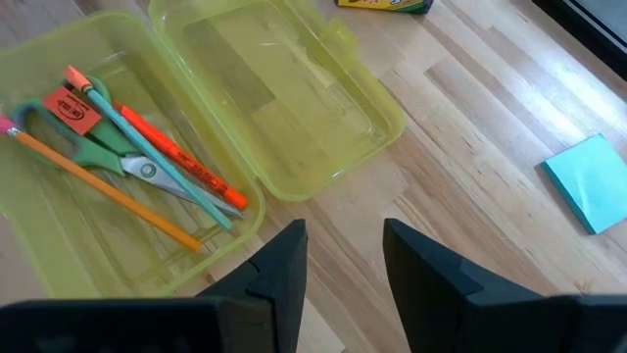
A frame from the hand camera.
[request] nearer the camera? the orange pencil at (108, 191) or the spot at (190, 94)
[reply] the orange pencil at (108, 191)
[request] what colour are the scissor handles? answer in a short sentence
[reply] the scissor handles are green.
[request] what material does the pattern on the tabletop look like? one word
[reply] wood
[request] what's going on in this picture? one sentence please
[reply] a black gripper is above a wooden surface with an open yellow see-through case holding scissors and pencils, and a blue-green pad of sticky notes sits off to the right.
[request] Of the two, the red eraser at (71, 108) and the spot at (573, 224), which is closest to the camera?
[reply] the red eraser at (71, 108)
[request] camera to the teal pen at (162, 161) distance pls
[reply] 24.2 centimeters
